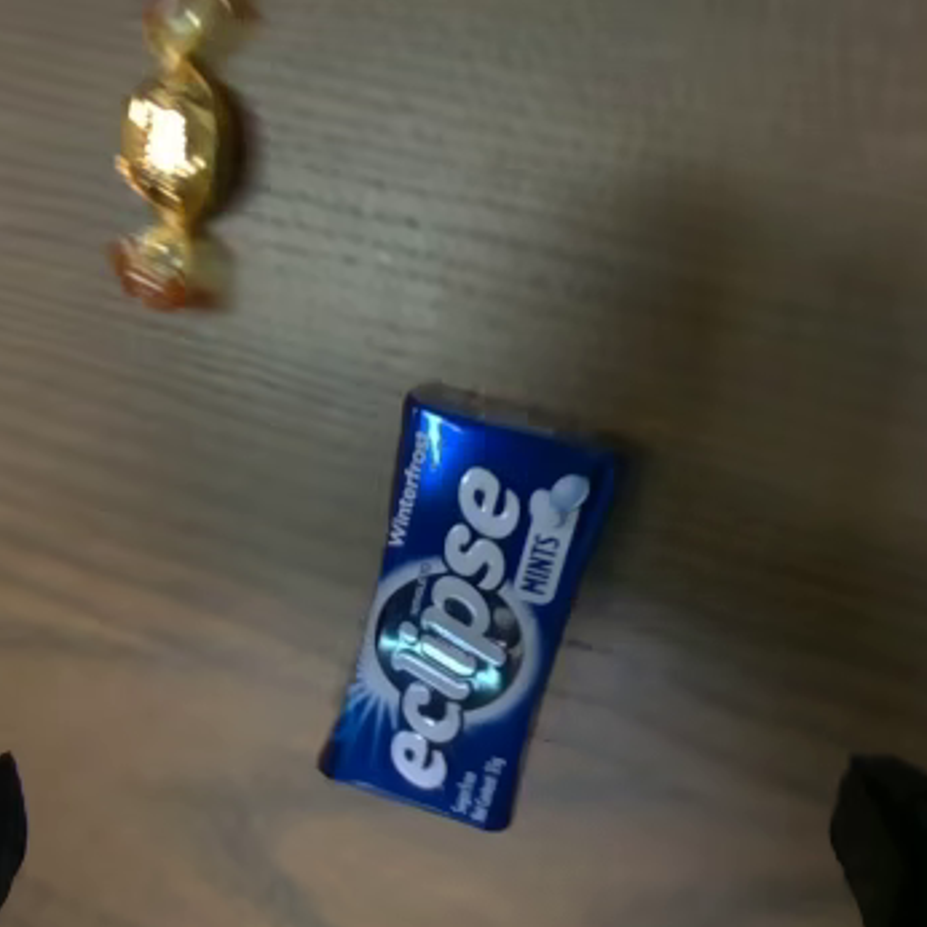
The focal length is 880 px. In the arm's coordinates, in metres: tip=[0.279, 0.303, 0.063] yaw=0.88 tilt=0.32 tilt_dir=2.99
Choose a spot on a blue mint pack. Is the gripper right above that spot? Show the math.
Blue mint pack: at (470, 649)
Where the gripper would land: (493, 604)
Gap right in the image ~ -0.004 m
Gap up in the image ~ -0.008 m
Image right, in the arm's axes = (cos(yaw), sin(yaw)) = (cos(0.88), sin(0.88)) = (0.637, 0.771)
Image up, in the arm's axes = (-sin(yaw), cos(yaw)) = (-0.771, 0.637)
Move = gap right * image right + gap up * image up = -0.004 * (0.637, 0.771) + (-0.008) * (-0.771, 0.637) = (0.004, -0.008) m
Goal = tip + move = (0.279, 0.303) + (0.004, -0.008) = (0.283, 0.295) m
Distance to move = sqrt(0.004**2 + (-0.008)**2) = 0.009 m
Lined up (within 0.02 m)? 0.009 < 0.02, so yes
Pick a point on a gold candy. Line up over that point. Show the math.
Gold candy: at (172, 154)
Where the gripper would land: (493, 604)
Gap right in the image ~ -0.060 m
Gap up in the image ~ 0.074 m
Image right, in the arm's axes = (cos(yaw), sin(yaw)) = (cos(0.88), sin(0.88)) = (0.637, 0.771)
Image up, in the arm's axes = (-sin(yaw), cos(yaw)) = (-0.771, 0.637)
Move = gap right * image right + gap up * image up = -0.060 * (0.637, 0.771) + 0.074 * (-0.771, 0.637) = (-0.095, 0.001) m
Goal = tip + move = (0.279, 0.303) + (-0.095, 0.001) = (0.184, 0.304) m
Distance to move = sqrt((-0.095)**2 + 0.001**2) = 0.095 m
Lined up before the move (within 0.02 m)? 0.095 >= 0.02, so no
